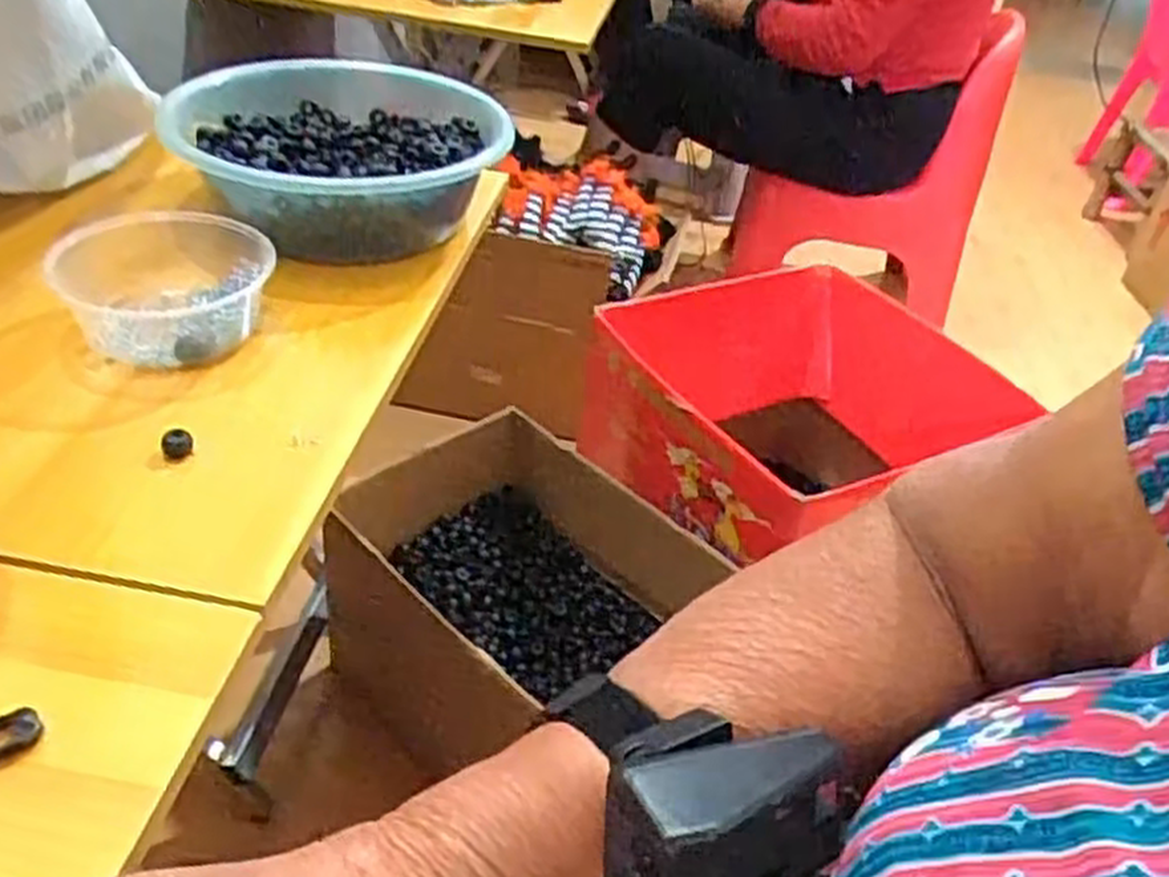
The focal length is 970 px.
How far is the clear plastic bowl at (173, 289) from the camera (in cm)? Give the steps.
Edges: (42, 266), (276, 266)
Real size ≈ 16.1 cm
Size in pixels = 276 - 42 = 234 px
Distance from the camera = focal length * real size / size in pixels = 970 * 16.1 / 234 = 66.7 cm
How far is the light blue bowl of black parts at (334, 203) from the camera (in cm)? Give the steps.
Edges: (156, 136), (513, 136)
Real size ≈ 29.8 cm
Size in pixels = 513 - 156 = 357 px
Distance from the camera = focal length * real size / size in pixels = 970 * 29.8 / 357 = 81.0 cm
